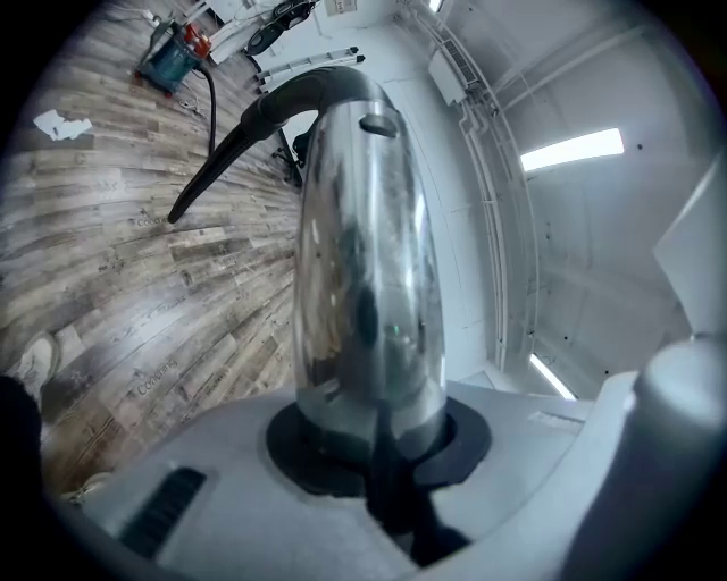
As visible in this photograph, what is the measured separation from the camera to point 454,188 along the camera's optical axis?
255.6cm

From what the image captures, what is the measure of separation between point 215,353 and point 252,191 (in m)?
1.396

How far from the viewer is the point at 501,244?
7.519 feet

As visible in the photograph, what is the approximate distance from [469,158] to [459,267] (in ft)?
6.658

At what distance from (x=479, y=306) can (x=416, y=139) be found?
3.471m

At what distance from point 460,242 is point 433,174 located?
129.7 cm

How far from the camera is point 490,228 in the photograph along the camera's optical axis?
2396 mm

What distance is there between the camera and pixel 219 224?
33.64 inches

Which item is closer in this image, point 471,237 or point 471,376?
point 471,237

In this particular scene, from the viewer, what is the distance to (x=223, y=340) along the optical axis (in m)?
0.697

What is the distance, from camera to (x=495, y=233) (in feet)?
7.552

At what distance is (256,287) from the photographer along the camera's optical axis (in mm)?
1060

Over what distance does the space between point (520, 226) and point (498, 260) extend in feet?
2.403

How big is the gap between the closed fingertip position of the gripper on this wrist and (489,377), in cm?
480.3

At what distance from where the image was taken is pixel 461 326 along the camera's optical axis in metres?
3.450

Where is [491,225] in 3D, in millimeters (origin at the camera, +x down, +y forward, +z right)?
(-1035, 2341, 1997)

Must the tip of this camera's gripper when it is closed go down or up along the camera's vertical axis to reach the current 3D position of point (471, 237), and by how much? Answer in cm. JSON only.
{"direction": "up", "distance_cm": 100.8}

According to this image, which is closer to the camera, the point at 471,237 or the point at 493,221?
the point at 493,221

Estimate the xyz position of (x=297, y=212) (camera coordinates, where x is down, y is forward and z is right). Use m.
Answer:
(-1.039, 2.128, -0.964)

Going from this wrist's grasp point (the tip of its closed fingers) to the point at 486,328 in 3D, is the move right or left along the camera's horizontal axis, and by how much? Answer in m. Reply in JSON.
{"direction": "right", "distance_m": 2.764}

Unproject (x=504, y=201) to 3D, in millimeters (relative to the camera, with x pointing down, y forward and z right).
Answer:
(-1472, 2240, 2295)

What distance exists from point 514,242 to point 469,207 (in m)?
1.032

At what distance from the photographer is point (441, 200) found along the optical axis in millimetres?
2632

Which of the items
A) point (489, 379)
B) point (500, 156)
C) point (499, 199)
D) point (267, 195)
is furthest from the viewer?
point (489, 379)

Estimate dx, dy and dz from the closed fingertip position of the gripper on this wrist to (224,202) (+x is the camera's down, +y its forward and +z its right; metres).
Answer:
(-0.657, 0.804, -1.008)

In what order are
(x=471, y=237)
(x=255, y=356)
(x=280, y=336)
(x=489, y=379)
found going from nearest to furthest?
(x=255, y=356) → (x=280, y=336) → (x=471, y=237) → (x=489, y=379)

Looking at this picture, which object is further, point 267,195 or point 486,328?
point 486,328
